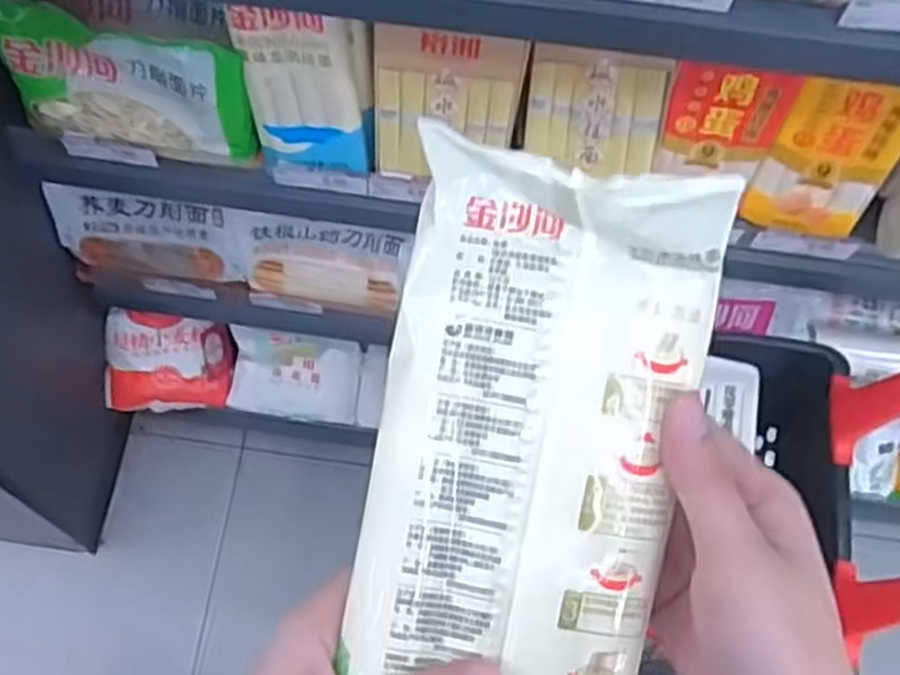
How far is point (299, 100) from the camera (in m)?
0.84
